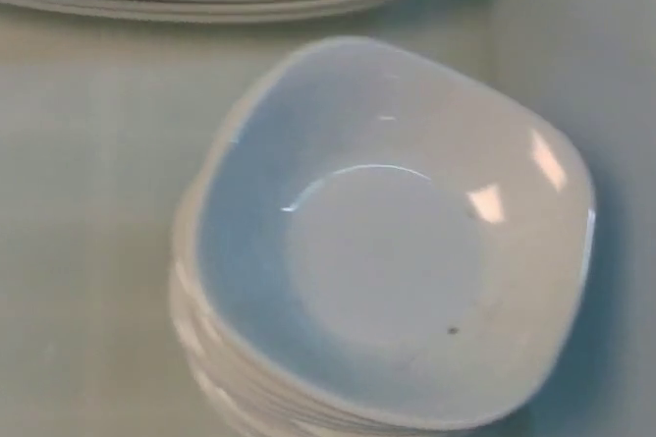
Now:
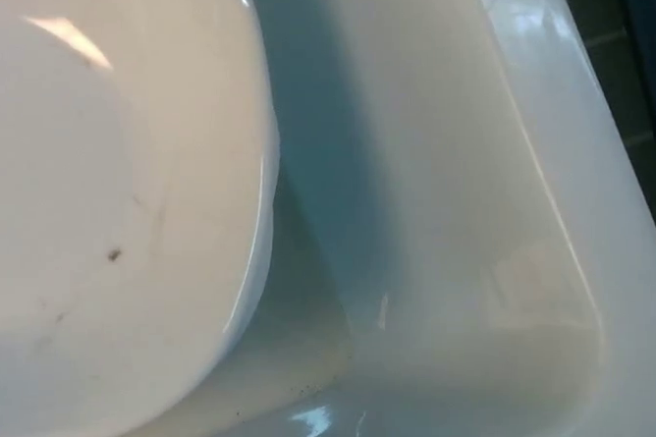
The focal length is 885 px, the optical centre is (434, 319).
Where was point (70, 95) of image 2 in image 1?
[454, 228]
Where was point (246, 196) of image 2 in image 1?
[554, 317]
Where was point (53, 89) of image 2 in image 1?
[446, 221]
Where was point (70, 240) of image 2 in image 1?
[429, 312]
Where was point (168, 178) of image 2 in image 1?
[501, 294]
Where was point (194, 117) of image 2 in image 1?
[532, 262]
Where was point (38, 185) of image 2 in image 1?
[420, 274]
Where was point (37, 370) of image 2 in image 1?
[395, 383]
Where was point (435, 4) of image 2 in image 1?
out of view
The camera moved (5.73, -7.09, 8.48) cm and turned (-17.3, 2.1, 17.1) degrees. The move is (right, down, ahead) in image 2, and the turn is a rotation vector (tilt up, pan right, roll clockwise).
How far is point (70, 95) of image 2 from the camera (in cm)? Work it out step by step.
Match in image 1: (454, 228)
Lens distortion: small
Without the rotation = (454, 228) rotated by (17.3, -2.1, -17.1) degrees = (350, -53)
Parallax in x = 350 - 70 = 280 px
Pixels from centre = 350 - 434 = -84 px
Depth = (focal length * move right - pixels from centre * move ahead) / parallax = (885 * 5.73 - (-84) * 8.48) / 280 = (5071.05 - (-712.32)) / 280 = 5783.37 / 280 = 20.7 cm
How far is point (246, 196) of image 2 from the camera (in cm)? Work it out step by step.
Match in image 1: (554, 317)
Lens distortion: small
Without the rotation = (554, 317) rotated by (17.3, -2.1, -17.1) degrees = (480, 13)
Parallax in x = 480 - 246 = 234 px
Pixels from centre = 480 - 434 = 46 px
Depth = (focal length * move right - pixels from centre * move ahead) / parallax = (885 * 5.73 - 46 * 8.48) / 234 = (5071.05 - 390.08) / 234 = 4680.97 / 234 = 20.0 cm
